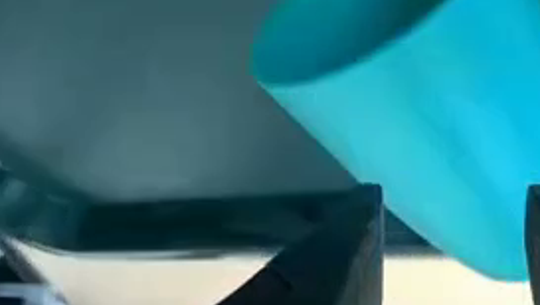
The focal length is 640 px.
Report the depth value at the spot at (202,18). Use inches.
10.0 inches

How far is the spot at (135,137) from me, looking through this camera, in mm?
315 millimeters

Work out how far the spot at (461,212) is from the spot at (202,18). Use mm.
131 millimeters

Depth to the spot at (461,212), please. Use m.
0.172 meters

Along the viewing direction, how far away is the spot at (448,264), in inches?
11.5 inches

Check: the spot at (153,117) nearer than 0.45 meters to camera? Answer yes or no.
yes

